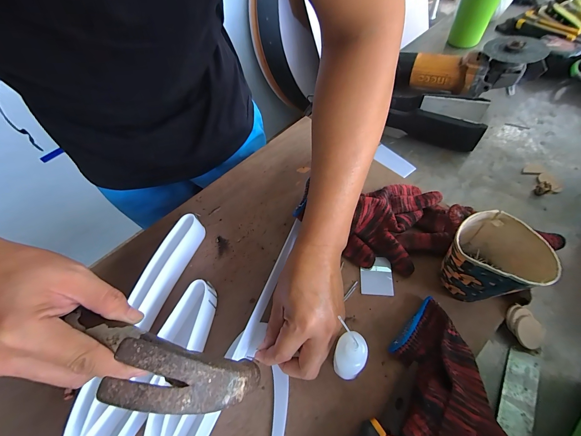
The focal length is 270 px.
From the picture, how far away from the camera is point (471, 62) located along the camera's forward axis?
45.0 cm

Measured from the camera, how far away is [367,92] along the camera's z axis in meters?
0.26

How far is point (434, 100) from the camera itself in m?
0.45

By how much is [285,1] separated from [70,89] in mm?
1135

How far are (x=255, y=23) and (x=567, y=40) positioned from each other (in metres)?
1.04

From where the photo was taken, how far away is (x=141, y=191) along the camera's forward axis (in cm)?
52.7

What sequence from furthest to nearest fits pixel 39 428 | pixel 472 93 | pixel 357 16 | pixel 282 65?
1. pixel 282 65
2. pixel 472 93
3. pixel 39 428
4. pixel 357 16

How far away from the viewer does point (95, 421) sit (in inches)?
10.27

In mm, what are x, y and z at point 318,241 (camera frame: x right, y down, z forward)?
(30, 25, 287)

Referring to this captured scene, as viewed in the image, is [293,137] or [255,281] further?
[293,137]

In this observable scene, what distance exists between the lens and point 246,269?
1.203ft

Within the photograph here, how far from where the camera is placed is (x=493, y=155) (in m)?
0.44

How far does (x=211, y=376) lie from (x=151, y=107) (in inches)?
13.32

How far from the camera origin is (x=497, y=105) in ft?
1.62

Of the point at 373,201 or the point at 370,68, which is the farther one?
the point at 373,201

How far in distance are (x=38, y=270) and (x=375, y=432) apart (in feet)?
1.04

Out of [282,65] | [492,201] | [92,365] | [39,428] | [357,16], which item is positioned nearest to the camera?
[92,365]

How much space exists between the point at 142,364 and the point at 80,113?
31.6 cm

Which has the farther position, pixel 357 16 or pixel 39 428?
pixel 39 428

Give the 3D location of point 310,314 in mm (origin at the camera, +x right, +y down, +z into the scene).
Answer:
(19, 92, 254)

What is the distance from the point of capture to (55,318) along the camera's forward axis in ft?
0.65

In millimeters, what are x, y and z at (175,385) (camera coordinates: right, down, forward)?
(-67, 99, 157)

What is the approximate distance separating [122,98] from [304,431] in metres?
0.41
